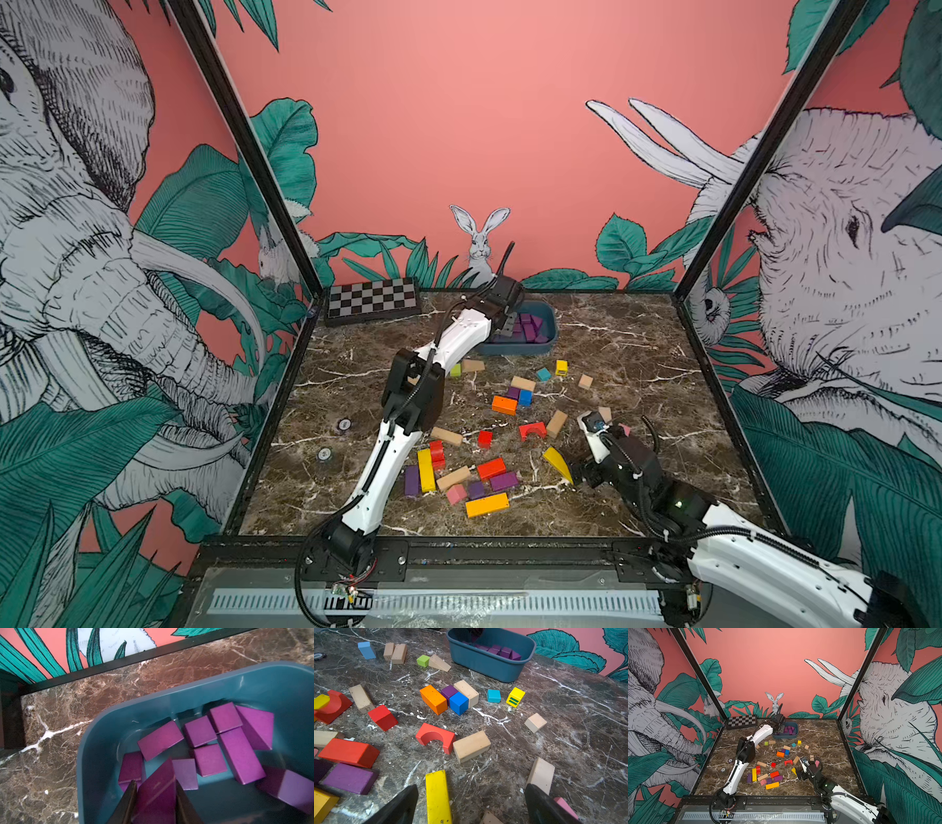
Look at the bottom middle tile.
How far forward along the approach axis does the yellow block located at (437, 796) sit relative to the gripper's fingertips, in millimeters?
37 mm.
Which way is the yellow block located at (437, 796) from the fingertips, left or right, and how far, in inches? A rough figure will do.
2 in left.
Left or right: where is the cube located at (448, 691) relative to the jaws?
Left.
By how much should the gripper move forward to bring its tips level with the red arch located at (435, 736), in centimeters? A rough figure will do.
11 cm.
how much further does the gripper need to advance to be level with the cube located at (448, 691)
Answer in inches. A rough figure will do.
8 in.
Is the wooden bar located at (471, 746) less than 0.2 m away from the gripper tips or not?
Yes.
